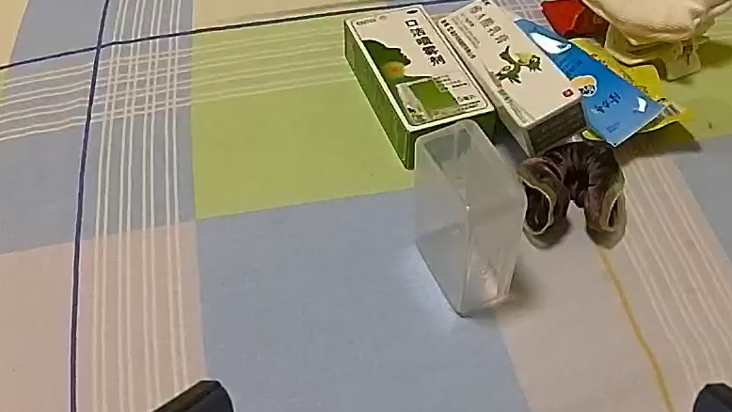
- Which side is the white medicine box seen at (513, 72) on compared to the checked cloth seen at (293, 282) in the image, right or left?
- right
- if the fingers only open to 90 millimetres, is the white medicine box seen at (513, 72) too wide for them?
- no
- Holding the camera still, in which sideways direction must the dark scrunchie be moved to be centred in the image?
- left
- Which way must the checked cloth seen at (293, 282) move to reach the green medicine box seen at (407, 77), left or right?
- right
- In the image, should the dark scrunchie move up or down to reach the checked cloth seen at (293, 282)?
- down
- From the checked cloth seen at (293, 282), which vertical direction in the image leads to the green medicine box seen at (407, 77)? Say up or down.
- up
